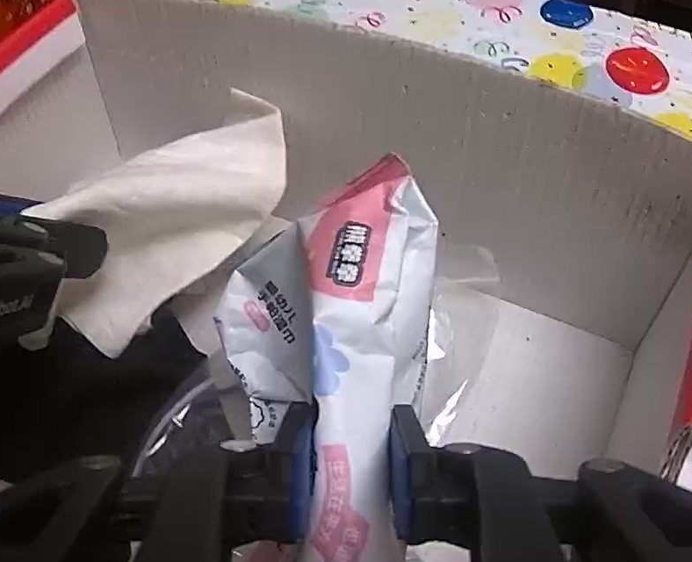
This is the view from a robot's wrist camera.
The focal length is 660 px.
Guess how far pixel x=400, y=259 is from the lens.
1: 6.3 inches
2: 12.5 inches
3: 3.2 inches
1
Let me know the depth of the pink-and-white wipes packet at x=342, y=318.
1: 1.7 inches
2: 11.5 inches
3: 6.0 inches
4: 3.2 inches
3
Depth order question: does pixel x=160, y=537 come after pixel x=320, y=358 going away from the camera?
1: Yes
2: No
2
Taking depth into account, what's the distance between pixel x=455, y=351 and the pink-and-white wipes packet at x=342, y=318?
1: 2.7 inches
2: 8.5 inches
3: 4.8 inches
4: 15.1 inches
3
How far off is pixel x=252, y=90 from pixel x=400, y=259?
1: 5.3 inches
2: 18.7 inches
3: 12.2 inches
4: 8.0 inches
1
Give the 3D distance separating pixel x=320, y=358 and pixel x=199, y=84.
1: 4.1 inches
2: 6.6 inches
2
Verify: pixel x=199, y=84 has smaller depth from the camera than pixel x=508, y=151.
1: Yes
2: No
2
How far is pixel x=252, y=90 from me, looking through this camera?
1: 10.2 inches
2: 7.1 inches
1
